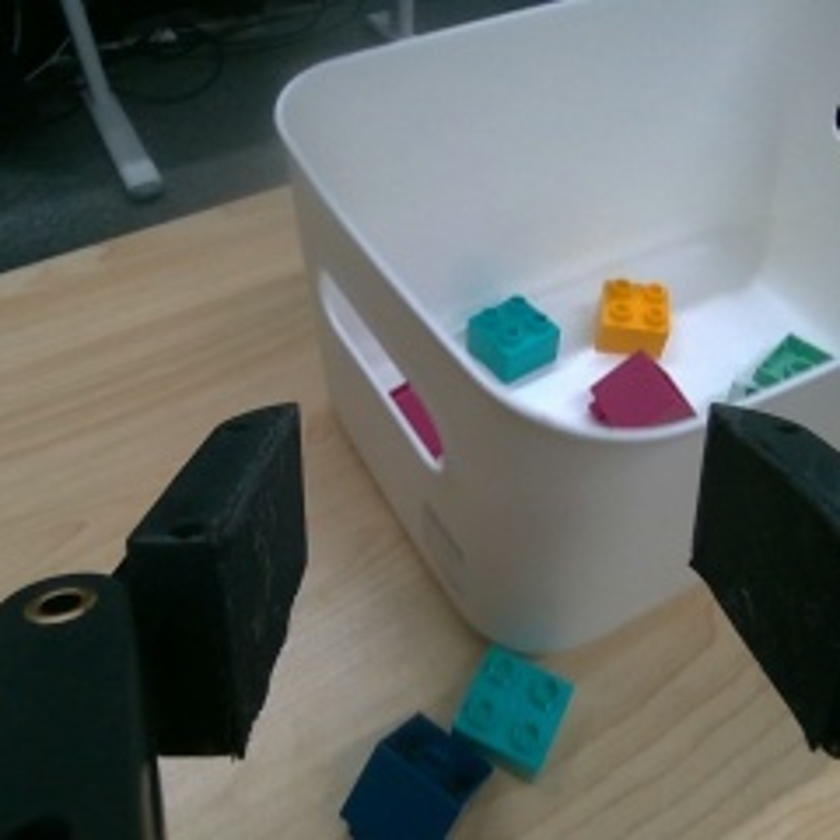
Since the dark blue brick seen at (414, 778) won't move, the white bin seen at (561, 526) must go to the left in the image to meet it.
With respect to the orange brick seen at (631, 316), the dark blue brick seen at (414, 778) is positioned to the left in the frame.
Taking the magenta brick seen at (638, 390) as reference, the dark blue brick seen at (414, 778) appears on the left side in the photo.
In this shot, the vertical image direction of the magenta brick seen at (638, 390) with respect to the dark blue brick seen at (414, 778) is up.
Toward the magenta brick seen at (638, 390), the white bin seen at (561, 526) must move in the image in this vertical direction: up.
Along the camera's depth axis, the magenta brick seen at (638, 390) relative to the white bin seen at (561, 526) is farther.
